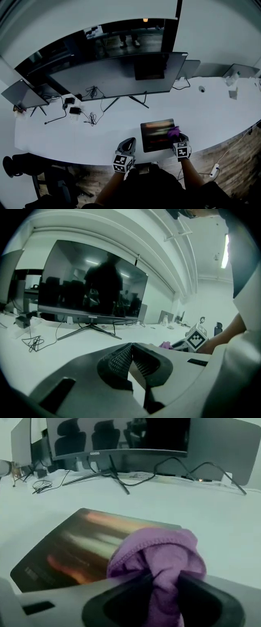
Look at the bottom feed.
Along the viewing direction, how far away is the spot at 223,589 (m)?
around 0.051 m
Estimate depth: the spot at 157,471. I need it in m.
around 0.435 m
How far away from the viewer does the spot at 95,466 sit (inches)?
around 22.1 in
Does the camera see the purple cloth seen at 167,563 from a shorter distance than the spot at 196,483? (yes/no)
yes
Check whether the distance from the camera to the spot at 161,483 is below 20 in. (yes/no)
yes
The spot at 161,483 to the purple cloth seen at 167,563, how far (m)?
around 0.340 m
